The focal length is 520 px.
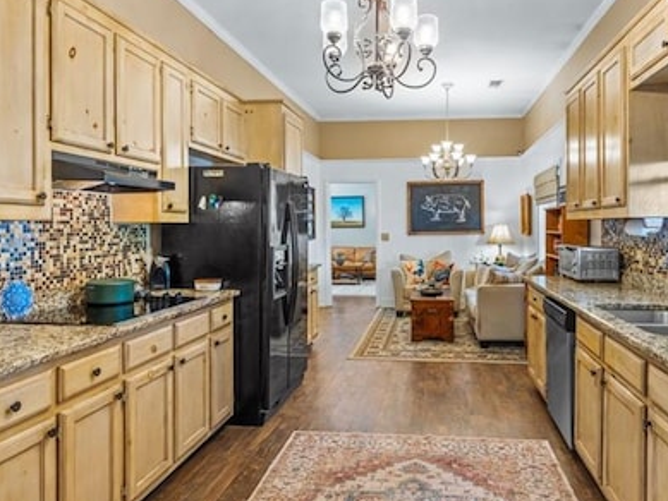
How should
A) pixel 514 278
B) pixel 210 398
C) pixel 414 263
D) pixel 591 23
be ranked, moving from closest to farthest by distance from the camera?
pixel 210 398, pixel 591 23, pixel 514 278, pixel 414 263

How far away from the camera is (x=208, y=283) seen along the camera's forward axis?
11.9ft

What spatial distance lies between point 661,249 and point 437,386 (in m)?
2.05

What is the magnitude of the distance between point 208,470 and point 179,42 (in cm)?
294

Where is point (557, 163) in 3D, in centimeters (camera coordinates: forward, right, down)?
(565, 255, -99)

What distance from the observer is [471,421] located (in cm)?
356

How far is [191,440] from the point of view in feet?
10.1

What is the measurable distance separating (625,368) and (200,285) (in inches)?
103

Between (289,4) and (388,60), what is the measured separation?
1748mm

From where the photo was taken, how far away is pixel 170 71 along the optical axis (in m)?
3.35

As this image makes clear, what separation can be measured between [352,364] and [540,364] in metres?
1.92

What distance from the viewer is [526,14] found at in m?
4.13

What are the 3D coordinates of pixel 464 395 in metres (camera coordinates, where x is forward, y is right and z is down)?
(4.08, 1.05, 1.15)

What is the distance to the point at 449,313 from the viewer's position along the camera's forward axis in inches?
229

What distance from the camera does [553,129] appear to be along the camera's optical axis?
18.9 ft

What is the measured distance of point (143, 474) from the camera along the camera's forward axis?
2.64 metres

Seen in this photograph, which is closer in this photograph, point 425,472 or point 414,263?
point 425,472

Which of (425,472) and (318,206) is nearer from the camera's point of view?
(425,472)

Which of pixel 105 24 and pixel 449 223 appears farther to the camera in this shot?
pixel 449 223

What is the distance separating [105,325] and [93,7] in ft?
4.96

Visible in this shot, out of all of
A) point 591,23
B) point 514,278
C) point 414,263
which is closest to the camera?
point 591,23

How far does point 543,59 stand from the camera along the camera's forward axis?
5260 millimetres

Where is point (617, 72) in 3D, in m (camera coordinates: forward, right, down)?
(2.91, 1.70, -1.06)
